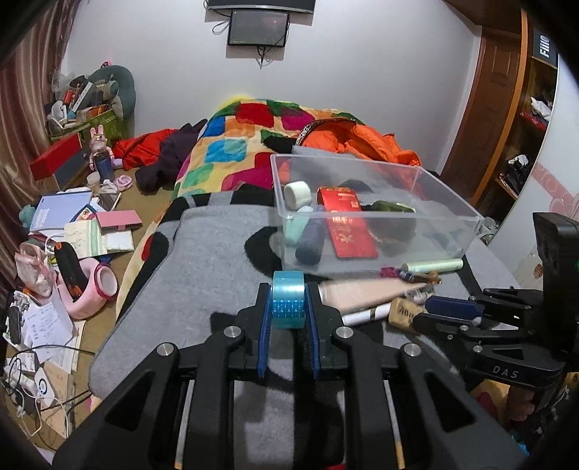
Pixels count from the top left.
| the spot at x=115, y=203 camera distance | 65.3 centimeters. |
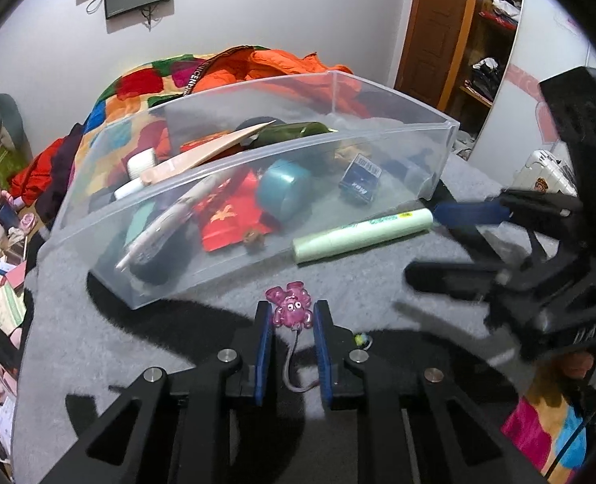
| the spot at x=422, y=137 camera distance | 12.9 centimeters. |
